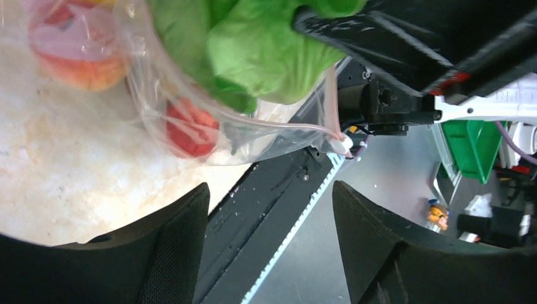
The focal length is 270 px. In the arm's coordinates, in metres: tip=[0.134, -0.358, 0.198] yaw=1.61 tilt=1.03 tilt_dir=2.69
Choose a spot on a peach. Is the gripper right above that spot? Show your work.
Peach: at (75, 47)
Going straight down, the gripper lands at: (166, 168)
Error right in the image: about -0.084 m
Error up in the image: about 0.087 m
Image right, in the arm's axes = (cos(yaw), sin(yaw)) = (cos(1.61), sin(1.61)) = (-0.039, 0.999)
Image up, in the arm's axes = (-sin(yaw), cos(yaw)) = (-0.999, -0.039)
Move = error right * image right + error up * image up = -0.084 * (-0.039, 0.999) + 0.087 * (-0.999, -0.039) = (-0.084, -0.087) m
Target = tip + move = (0.134, -0.358) + (-0.084, -0.087) = (0.050, -0.445) m
Distance to move = sqrt((-0.084)^2 + (-0.087)^2) = 0.121 m
Lined up (within 0.02 m)? 0.121 >= 0.02, so no
